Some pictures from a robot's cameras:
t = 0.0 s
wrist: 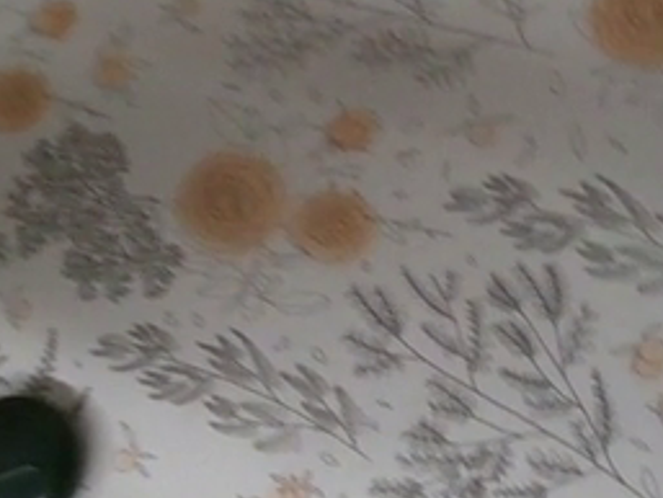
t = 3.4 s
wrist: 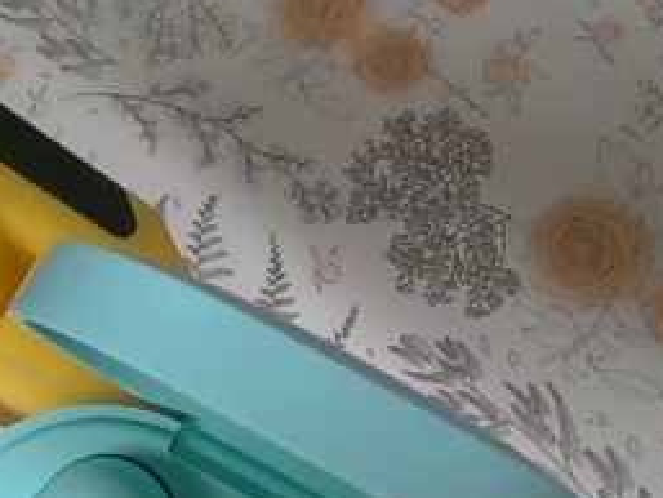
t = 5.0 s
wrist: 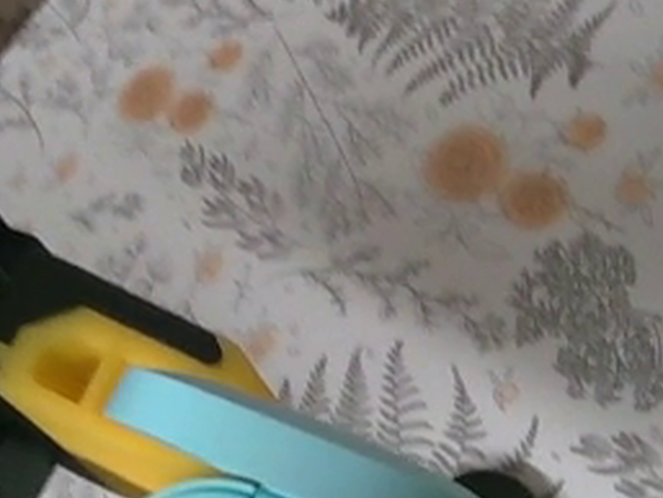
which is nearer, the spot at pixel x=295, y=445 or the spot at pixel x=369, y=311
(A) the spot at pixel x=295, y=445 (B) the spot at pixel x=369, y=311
(A) the spot at pixel x=295, y=445

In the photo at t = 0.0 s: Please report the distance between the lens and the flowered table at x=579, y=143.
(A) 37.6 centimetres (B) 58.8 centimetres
(A) 37.6 centimetres

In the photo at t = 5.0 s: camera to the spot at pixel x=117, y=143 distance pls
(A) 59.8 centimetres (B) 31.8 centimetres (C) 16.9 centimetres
(A) 59.8 centimetres

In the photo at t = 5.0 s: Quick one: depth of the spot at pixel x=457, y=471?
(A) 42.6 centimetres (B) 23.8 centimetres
(A) 42.6 centimetres

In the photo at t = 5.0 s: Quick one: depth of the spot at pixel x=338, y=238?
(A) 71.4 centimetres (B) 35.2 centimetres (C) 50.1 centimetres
(C) 50.1 centimetres

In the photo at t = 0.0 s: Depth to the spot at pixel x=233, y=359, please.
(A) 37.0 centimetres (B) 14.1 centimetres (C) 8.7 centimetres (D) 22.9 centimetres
(A) 37.0 centimetres

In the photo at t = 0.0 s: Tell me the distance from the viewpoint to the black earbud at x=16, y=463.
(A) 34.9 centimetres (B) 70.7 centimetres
(A) 34.9 centimetres

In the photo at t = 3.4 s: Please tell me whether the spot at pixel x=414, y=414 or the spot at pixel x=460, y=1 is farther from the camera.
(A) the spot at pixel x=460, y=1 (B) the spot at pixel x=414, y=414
(A) the spot at pixel x=460, y=1

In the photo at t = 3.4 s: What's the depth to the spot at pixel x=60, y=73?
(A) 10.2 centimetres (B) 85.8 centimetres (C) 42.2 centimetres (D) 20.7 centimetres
(C) 42.2 centimetres

